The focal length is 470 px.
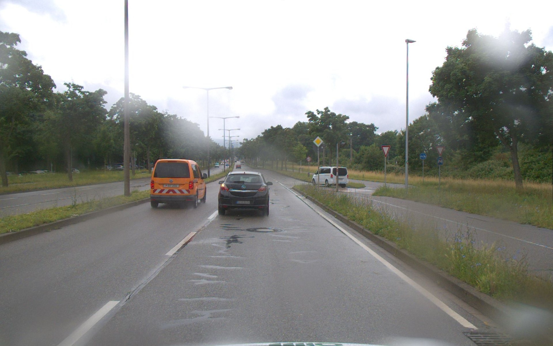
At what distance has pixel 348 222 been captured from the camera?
13700 millimetres

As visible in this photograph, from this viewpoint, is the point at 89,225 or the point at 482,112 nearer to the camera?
the point at 89,225

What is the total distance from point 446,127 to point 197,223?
26.7 meters

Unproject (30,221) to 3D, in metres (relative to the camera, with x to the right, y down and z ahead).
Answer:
(-5.81, 1.14, 10.81)

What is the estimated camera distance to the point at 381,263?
25.7 ft

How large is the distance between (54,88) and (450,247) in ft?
116

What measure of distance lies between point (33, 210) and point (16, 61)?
87.8 ft

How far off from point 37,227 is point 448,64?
2730 cm

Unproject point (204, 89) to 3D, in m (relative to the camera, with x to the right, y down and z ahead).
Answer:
(-8.70, -8.80, 53.20)

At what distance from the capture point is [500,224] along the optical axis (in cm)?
1165

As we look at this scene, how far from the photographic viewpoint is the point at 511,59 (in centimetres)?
2940

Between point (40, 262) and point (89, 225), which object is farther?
point (89, 225)

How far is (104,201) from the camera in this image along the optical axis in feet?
50.5

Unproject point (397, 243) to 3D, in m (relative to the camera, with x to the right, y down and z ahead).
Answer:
(2.27, 1.36, 9.09)

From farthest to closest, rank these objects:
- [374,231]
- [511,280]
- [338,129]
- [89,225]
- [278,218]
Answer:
[338,129], [278,218], [89,225], [374,231], [511,280]

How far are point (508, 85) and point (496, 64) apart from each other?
8.63ft

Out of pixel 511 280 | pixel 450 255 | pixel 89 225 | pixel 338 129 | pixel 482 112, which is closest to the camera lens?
pixel 511 280

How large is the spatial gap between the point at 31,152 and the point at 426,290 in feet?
261

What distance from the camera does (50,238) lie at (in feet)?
32.7

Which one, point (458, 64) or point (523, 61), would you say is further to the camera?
point (458, 64)

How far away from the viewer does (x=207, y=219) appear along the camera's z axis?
1420 centimetres

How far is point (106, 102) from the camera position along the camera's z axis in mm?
45907

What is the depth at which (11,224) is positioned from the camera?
10463 millimetres
